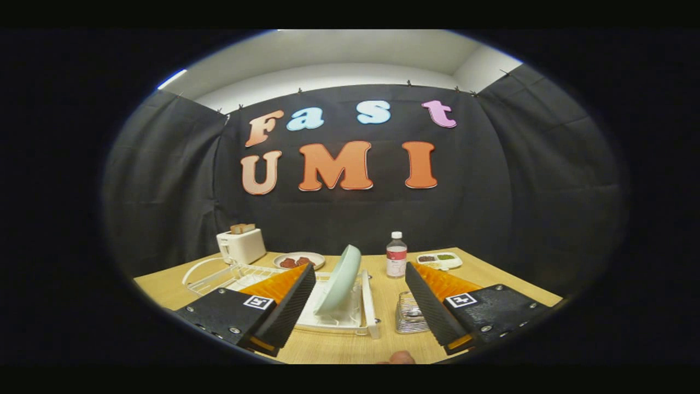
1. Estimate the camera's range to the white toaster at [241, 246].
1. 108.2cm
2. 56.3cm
2. 56.3cm
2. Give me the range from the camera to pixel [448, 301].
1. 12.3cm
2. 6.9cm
2. 6.9cm
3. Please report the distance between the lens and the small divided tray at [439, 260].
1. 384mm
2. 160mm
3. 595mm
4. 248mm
3. 595mm
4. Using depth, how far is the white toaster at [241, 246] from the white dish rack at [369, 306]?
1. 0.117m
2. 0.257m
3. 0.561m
3. 0.561m
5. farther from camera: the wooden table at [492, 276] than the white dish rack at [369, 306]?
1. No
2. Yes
2. Yes
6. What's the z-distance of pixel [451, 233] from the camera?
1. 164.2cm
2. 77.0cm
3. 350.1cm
2. 77.0cm
